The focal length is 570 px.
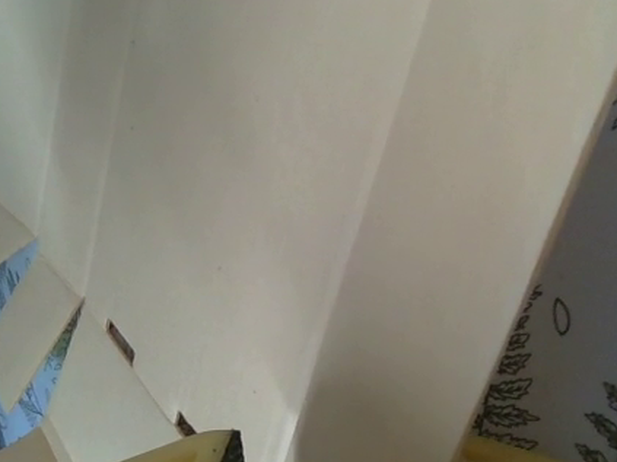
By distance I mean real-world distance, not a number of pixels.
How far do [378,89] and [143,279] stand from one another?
9.1 centimetres

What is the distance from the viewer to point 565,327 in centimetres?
8.1

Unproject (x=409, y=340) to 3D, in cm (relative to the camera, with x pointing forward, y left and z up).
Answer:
(7.8, -1.4, -1.5)

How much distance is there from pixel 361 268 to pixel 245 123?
4.7 cm

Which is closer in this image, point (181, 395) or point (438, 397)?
point (438, 397)

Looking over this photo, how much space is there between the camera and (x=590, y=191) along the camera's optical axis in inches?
3.10

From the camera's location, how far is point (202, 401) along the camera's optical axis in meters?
0.132

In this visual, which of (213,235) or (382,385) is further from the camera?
(213,235)

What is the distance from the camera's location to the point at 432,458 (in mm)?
71

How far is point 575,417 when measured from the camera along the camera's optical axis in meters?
0.081

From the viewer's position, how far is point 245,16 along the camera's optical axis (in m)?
0.121

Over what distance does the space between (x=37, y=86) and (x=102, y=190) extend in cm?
5.9

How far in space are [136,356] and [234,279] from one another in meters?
0.050

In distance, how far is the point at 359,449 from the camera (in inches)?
3.35

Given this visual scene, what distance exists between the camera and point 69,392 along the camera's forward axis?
177mm

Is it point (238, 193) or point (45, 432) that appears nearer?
point (238, 193)

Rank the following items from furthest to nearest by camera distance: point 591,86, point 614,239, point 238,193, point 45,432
point 45,432
point 238,193
point 614,239
point 591,86

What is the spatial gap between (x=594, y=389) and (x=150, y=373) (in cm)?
10.9

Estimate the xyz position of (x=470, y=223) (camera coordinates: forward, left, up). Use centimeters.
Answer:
(6.9, -2.0, 0.1)

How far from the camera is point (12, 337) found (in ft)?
0.636

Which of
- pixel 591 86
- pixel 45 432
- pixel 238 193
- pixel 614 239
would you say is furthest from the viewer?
pixel 45 432

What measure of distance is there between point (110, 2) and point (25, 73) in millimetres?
62

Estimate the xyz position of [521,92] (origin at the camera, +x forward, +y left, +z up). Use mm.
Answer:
(64, -24, 16)
